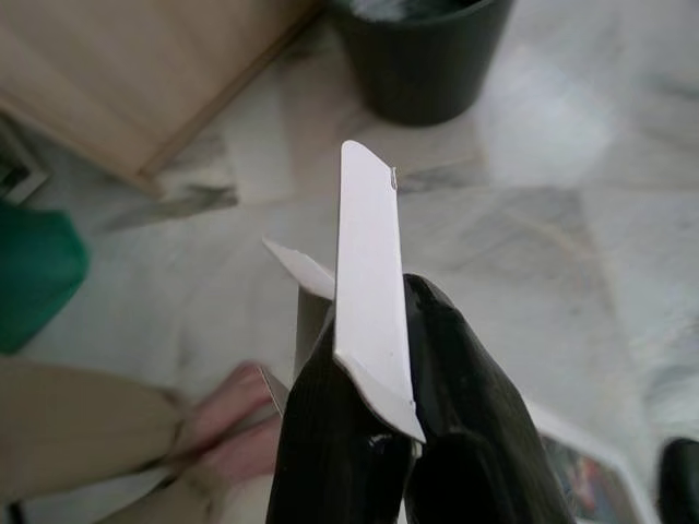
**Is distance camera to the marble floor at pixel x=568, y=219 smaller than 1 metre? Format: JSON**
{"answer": true}

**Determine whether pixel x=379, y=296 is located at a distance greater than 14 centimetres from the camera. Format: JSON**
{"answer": false}

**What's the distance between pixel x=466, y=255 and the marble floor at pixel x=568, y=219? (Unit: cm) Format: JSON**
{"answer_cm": 16.5}

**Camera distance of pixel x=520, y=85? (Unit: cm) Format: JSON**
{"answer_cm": 78.1}

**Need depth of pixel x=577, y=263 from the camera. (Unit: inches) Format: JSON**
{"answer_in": 25.8}

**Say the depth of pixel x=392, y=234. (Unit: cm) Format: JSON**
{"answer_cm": 8.1}

